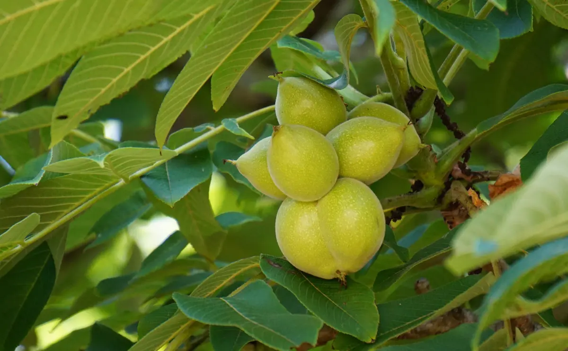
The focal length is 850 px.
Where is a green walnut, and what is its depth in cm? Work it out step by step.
Location: (367, 147)
Edges: (337, 153), (403, 140)
Span in the image = √((403 - 337)² + (153 - 140)²) = 67 px
Real span ≈ 3.9 cm
Depth = focal length × real span / span in the image = 850 × 3.9 / 67 = 49.5 cm
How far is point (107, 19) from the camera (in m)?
0.401
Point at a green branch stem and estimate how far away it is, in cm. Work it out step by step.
Location: (135, 175)
Edges: (10, 252), (273, 105)
Span in the image = √((273 - 10)² + (252 - 105)²) = 301 px
Real span ≈ 18.9 cm
Depth = focal length × real span / span in the image = 850 × 18.9 / 301 = 53.4 cm
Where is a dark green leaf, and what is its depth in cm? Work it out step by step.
Location: (328, 298)
Edges: (260, 260), (376, 325)
Span in the image = √((376 - 260)² + (325 - 260)²) = 133 px
Real span ≈ 7.4 cm
Depth = focal length × real span / span in the image = 850 × 7.4 / 133 = 47.3 cm
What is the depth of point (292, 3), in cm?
46.4
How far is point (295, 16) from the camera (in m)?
0.467
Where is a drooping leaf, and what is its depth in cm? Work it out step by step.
Location: (121, 68)
Edges: (52, 120), (211, 5)
Span in the image = √((211 - 52)² + (120 - 5)²) = 196 px
Real span ≈ 10.4 cm
Depth = focal length × real span / span in the image = 850 × 10.4 / 196 = 45.1 cm
